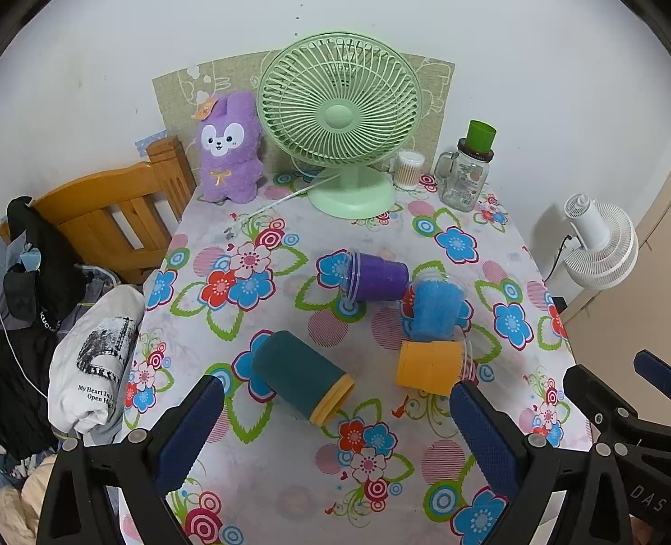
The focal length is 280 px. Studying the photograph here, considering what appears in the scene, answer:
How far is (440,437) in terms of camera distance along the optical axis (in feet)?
0.898

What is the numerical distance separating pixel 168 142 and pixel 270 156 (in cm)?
23.2

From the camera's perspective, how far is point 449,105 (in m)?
0.482

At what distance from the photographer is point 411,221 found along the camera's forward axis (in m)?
0.504

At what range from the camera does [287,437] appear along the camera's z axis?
0.277m

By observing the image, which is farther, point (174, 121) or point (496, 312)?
point (174, 121)

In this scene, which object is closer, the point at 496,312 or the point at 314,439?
the point at 314,439

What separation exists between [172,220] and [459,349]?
732 mm

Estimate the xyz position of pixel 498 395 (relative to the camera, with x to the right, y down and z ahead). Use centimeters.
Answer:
(22.2, 16.2, 30.2)

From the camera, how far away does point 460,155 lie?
1.494 feet

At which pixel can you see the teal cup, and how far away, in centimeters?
(301, 377), 27.2 centimeters

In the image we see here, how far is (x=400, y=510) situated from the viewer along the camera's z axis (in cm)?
21.9

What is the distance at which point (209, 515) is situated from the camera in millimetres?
204

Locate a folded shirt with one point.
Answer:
(91, 367)

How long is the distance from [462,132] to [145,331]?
73.8 centimetres

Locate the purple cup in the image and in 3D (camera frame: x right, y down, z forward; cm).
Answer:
(374,281), at (5.0, 1.1, 35.0)

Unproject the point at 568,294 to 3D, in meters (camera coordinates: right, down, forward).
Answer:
(1.295, 0.084, 1.135)

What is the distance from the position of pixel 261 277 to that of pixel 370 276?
0.174 metres

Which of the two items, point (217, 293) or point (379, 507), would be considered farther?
point (217, 293)

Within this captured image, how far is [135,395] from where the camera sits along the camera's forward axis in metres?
0.290
